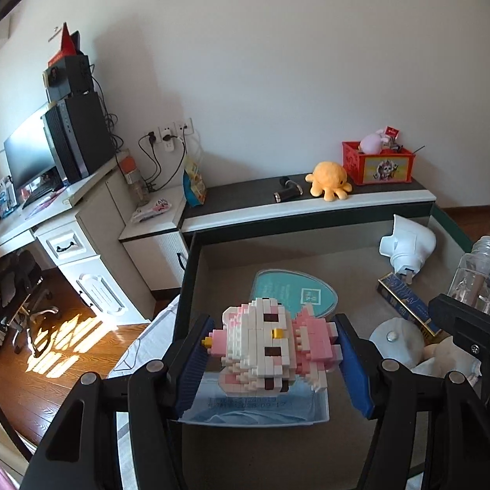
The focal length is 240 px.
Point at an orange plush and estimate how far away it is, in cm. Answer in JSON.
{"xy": [329, 178], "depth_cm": 92.8}
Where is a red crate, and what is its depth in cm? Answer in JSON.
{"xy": [389, 166], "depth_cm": 98.4}
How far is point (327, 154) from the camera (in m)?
1.137
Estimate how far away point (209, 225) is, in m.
0.919
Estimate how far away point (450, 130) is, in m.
1.037
